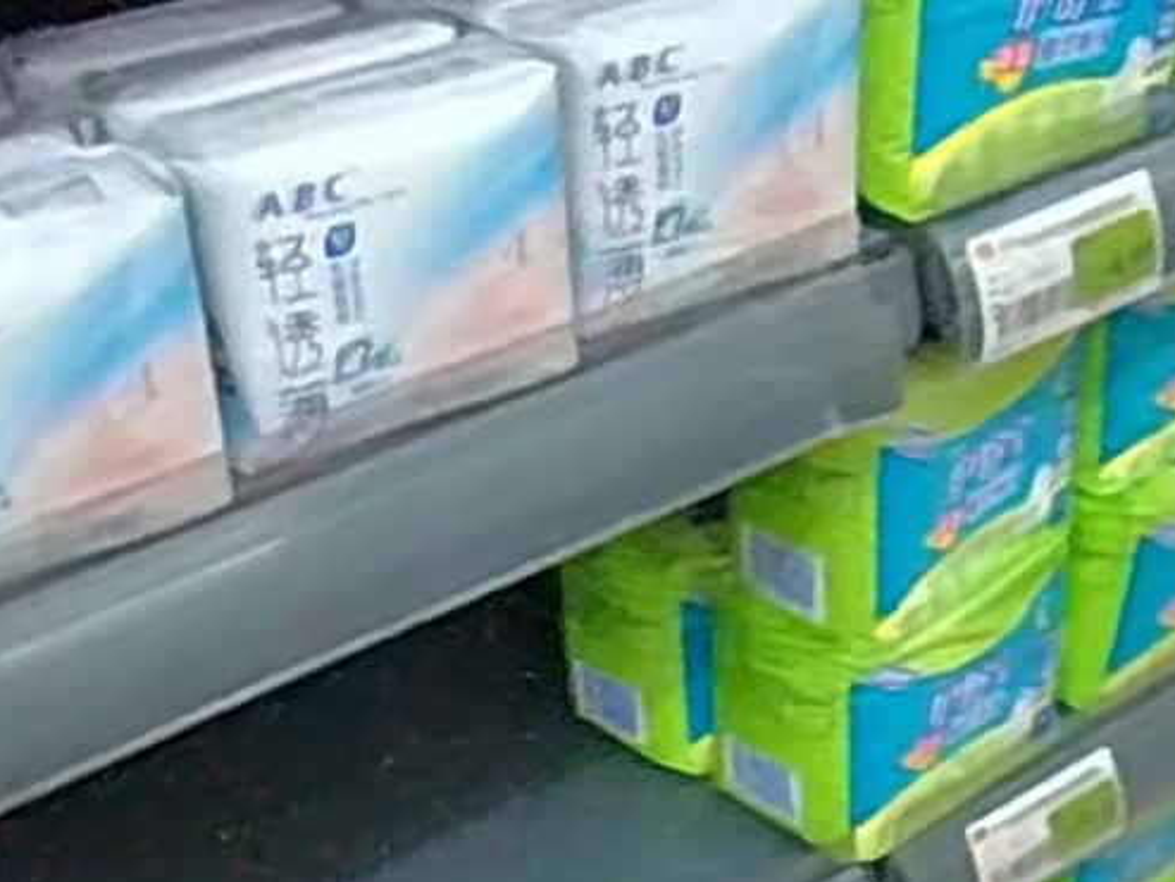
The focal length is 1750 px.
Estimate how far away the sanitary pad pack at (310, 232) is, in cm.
45.5
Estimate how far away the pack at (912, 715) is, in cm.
67.1
